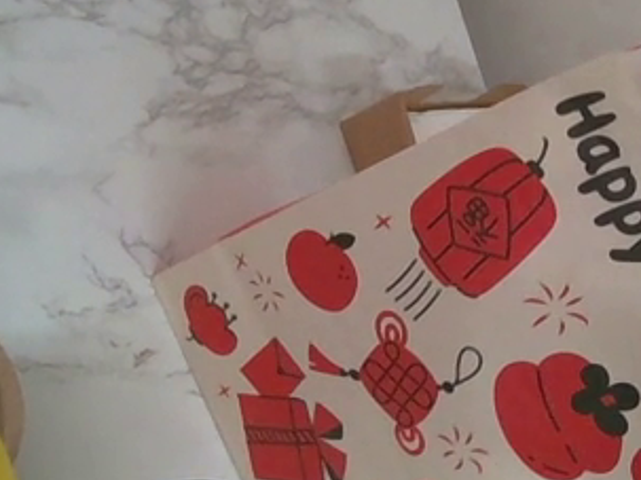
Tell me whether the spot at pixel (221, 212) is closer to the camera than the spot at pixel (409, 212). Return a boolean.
False
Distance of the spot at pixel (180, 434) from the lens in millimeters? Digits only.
418
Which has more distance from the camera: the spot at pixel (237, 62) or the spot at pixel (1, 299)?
spot at pixel (237, 62)
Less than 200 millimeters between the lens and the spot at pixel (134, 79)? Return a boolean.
False
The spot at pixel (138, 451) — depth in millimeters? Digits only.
399
